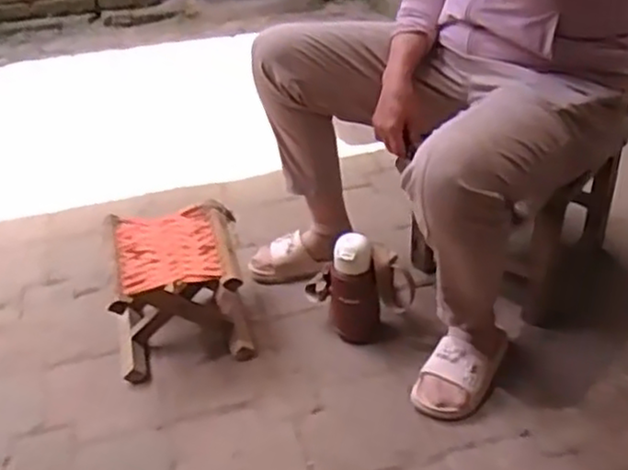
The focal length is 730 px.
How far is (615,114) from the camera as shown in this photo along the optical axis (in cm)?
113.7

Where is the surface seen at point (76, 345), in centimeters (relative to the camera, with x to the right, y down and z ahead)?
(-45.1, 21.1, 141.7)

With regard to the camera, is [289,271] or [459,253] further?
[289,271]

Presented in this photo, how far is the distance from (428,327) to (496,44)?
55.4 cm

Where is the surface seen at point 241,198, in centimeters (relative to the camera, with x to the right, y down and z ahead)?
(-18.3, -9.1, 185.8)

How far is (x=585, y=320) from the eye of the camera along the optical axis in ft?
4.669

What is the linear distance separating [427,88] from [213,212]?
0.469 metres

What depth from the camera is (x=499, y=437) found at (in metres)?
1.174

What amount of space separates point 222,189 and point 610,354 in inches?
39.04

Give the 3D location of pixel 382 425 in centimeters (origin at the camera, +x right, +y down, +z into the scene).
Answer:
(11.1, 31.1, 119.4)

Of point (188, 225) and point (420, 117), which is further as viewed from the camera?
point (188, 225)

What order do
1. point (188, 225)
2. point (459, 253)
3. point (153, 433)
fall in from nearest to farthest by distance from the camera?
point (459, 253) → point (153, 433) → point (188, 225)

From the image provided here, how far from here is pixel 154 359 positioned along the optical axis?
1.357 metres

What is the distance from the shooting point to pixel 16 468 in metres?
1.175

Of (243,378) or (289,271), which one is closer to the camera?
(243,378)

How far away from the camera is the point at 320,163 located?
4.609ft

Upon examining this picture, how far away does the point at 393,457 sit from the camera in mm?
1134

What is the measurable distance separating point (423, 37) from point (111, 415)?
0.840 meters

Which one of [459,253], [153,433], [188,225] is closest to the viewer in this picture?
[459,253]

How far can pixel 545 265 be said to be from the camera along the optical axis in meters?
1.324

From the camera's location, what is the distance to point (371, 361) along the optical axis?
133.6 cm

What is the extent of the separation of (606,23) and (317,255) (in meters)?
0.690

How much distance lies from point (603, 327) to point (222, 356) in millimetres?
737
